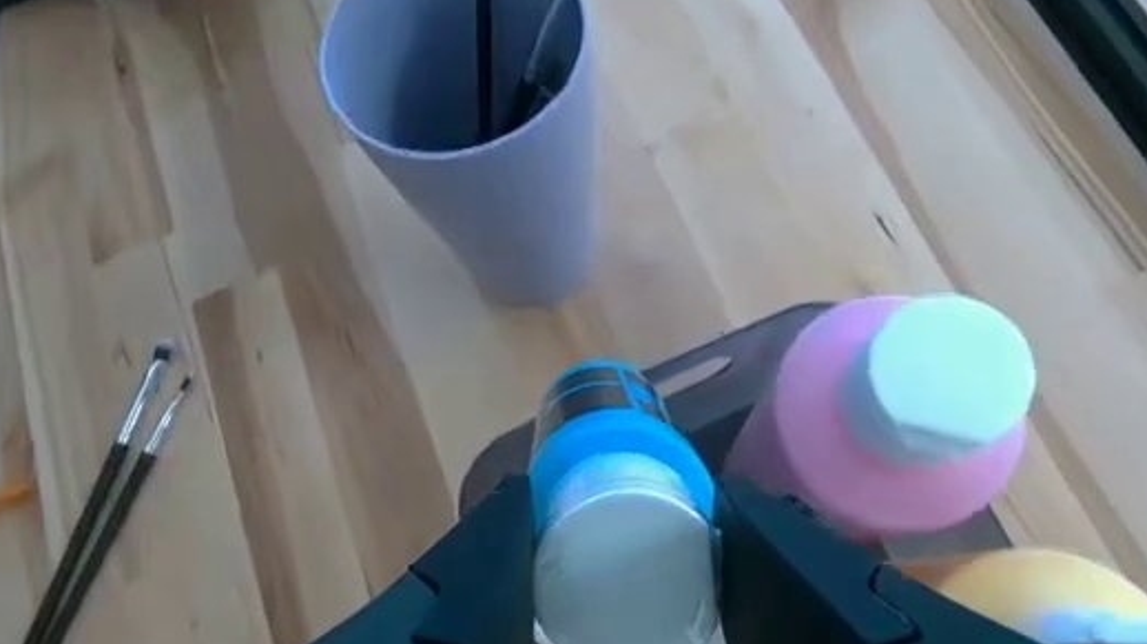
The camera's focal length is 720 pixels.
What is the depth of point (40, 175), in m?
0.363
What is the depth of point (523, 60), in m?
0.225
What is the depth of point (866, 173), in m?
0.306
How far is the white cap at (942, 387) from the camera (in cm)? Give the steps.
True size ≈ 2.5 cm
Opposite edges: (881, 326), (996, 441)
Size in the image = √((996 - 881)² + (441 - 326)²) = 163 px
Depth = focal length · true size / size in the image = 720 · 2.5 / 163 = 11.0 cm
